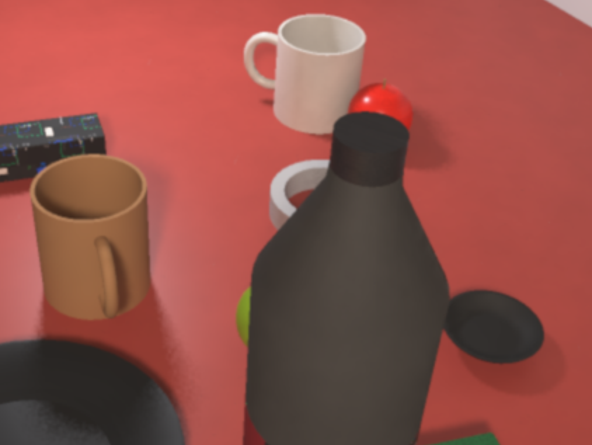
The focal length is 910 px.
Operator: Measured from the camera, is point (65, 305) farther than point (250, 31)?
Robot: no
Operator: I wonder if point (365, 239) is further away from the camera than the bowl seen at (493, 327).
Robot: no
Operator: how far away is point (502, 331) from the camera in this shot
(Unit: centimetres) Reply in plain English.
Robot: The depth of point (502, 331) is 71.2 cm.
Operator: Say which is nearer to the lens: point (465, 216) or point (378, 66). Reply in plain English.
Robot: Comparing how far point (465, 216) and point (378, 66) are from the camera, the nearer is point (465, 216).
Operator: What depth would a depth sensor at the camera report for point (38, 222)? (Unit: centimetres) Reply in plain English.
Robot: Point (38, 222) has a depth from the camera of 65.8 cm.
